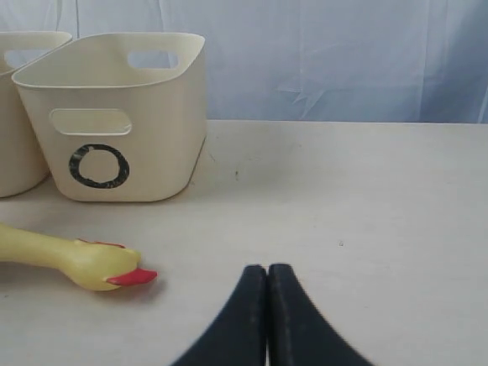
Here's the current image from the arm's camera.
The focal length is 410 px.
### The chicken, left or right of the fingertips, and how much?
left: 5.4 inches

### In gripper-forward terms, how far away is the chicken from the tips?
8.0 inches

